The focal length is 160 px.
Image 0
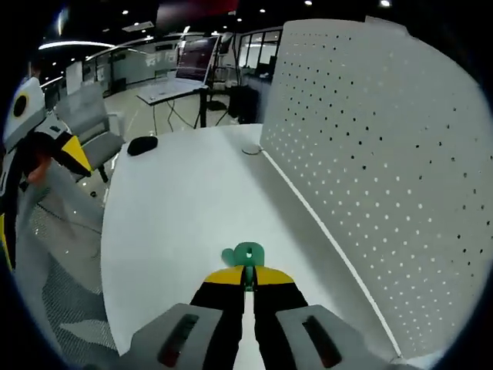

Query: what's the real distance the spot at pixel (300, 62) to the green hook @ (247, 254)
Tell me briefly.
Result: About 34.0 cm apart.
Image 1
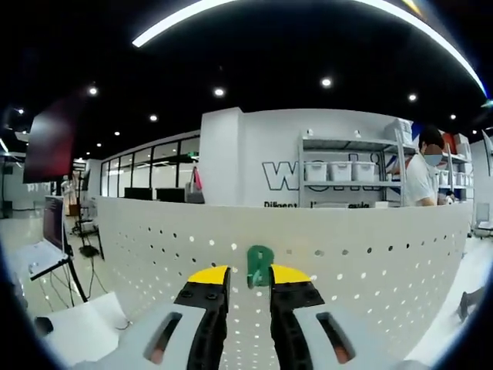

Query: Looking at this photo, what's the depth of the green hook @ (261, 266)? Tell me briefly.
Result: About 14.1 cm.
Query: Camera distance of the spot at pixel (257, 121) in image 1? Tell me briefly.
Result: It's about 268.5 cm away.
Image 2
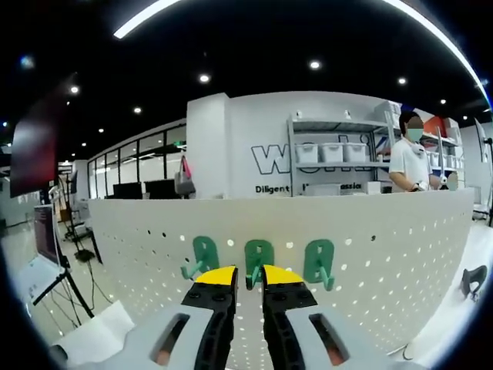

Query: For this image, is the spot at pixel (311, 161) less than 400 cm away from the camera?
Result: yes
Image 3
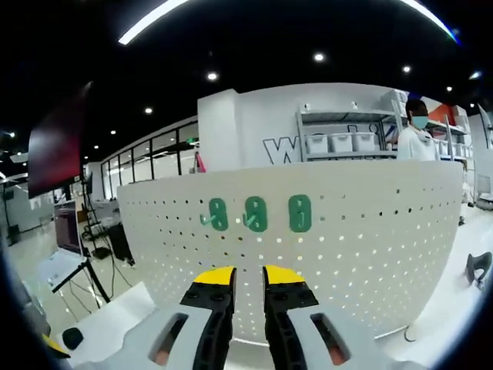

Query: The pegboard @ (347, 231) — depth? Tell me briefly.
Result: Close to 16.3 cm.
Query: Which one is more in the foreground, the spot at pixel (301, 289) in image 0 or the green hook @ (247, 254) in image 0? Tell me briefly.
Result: That would be the green hook @ (247, 254) in image 0.
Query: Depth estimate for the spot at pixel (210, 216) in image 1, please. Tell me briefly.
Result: Looks like 15.7 cm.
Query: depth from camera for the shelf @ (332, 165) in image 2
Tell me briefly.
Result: The depth is 181.6 cm.
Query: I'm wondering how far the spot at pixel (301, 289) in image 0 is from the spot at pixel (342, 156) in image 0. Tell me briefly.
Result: About 22.0 cm, straight-line.
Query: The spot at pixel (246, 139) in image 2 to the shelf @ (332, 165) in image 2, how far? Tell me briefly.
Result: About 141.7 cm.
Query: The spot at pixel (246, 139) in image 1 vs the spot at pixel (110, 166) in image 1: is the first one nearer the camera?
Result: yes
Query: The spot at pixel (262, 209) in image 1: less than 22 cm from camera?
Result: yes
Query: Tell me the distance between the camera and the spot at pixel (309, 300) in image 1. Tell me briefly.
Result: It's about 6.3 cm away.
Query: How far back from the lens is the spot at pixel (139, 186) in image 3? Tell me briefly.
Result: Roughly 25.8 cm.
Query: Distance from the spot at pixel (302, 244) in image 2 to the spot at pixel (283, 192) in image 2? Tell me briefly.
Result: About 245.1 cm, straight-line.
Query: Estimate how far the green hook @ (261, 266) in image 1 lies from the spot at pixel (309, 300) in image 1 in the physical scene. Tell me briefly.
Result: About 8.3 cm, straight-line.
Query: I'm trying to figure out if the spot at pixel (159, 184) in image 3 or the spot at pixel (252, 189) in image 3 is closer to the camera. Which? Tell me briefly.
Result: The spot at pixel (252, 189) in image 3 is nearer.
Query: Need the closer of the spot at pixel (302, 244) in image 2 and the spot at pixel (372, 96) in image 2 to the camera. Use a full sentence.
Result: The spot at pixel (302, 244) in image 2 is the nearer one.
